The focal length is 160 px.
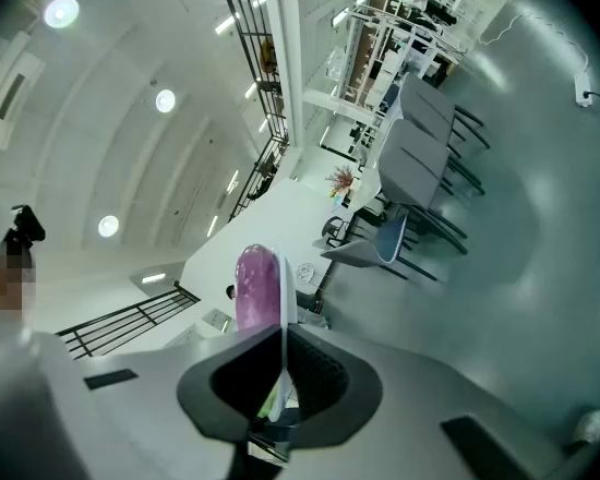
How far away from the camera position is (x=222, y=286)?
417.1 cm

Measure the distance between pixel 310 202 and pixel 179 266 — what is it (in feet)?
20.053

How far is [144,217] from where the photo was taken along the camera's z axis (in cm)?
449.8

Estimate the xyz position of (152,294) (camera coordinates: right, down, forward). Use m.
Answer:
(-5.682, 2.062, 4.781)

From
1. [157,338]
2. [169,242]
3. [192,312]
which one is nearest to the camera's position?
[157,338]

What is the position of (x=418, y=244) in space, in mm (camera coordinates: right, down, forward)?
(1139, 39, 1419)

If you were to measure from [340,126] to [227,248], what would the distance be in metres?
9.294

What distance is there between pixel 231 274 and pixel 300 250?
1.965 meters

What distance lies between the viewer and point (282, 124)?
213.56 inches

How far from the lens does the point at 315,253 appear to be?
4.024 metres

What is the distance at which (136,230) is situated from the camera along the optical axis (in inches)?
171.21

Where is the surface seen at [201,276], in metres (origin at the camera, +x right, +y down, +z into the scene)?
(-2.829, 1.043, 4.196)

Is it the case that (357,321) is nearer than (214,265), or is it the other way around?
(357,321)

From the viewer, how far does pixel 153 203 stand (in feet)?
15.291

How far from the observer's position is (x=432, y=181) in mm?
772

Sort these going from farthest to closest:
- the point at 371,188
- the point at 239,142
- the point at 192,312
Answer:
the point at 239,142 → the point at 192,312 → the point at 371,188

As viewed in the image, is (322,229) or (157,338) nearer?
(157,338)

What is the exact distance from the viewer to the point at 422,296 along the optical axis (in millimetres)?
1126

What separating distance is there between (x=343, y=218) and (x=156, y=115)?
636.8 centimetres

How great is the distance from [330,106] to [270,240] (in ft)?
11.745

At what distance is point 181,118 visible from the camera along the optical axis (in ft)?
13.541

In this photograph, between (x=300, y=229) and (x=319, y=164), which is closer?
(x=300, y=229)

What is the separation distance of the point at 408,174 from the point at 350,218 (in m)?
3.342
